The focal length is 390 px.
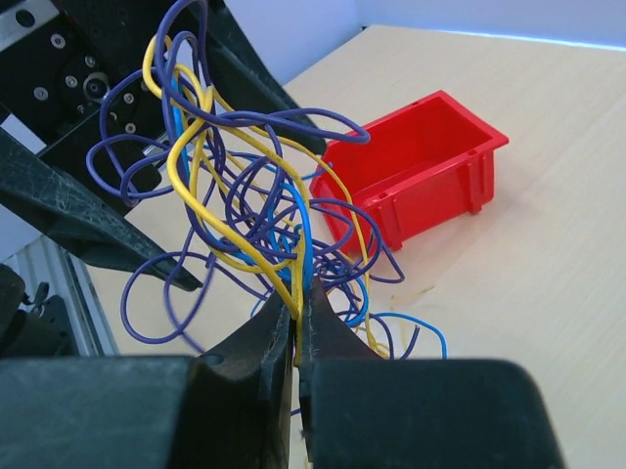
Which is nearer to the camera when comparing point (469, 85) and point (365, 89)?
point (469, 85)

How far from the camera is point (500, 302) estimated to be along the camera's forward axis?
1.075ft

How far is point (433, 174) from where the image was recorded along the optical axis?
34.1 cm

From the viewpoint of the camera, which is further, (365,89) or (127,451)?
(365,89)

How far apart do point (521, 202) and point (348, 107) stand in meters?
0.326

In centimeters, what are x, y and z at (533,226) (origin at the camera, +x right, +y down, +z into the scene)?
(20.8, -1.1, 36.5)

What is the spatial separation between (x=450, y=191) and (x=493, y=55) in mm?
348

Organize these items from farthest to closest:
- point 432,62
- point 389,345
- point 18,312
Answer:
1. point 432,62
2. point 18,312
3. point 389,345

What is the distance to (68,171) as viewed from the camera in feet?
0.574

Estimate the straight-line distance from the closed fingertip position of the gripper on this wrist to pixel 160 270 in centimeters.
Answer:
5.5

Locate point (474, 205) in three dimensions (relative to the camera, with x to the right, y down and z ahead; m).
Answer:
(0.160, -0.032, 0.386)

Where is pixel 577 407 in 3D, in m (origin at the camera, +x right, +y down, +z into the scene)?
(0.180, 0.117, 0.261)

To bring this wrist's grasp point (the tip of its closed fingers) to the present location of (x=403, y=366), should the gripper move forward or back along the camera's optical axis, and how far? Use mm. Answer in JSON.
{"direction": "back", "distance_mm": 116}

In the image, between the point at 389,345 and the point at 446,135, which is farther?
the point at 446,135

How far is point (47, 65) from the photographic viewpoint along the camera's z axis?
0.549 feet

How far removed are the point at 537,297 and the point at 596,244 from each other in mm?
75

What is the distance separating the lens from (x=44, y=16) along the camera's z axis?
160mm

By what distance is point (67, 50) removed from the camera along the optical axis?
170 millimetres

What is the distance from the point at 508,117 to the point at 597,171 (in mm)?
134

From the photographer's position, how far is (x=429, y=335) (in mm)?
329

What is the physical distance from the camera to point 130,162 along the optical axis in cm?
19.6

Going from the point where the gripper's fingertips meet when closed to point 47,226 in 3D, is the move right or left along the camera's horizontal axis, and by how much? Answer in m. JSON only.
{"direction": "left", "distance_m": 0.106}

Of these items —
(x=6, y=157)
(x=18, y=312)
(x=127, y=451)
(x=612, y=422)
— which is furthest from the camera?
(x=18, y=312)

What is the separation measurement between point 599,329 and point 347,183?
0.280 metres

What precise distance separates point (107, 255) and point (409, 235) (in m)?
0.298

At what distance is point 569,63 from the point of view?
1.672 ft

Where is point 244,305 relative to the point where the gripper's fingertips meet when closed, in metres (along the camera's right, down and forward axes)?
(-0.071, 0.054, 0.268)
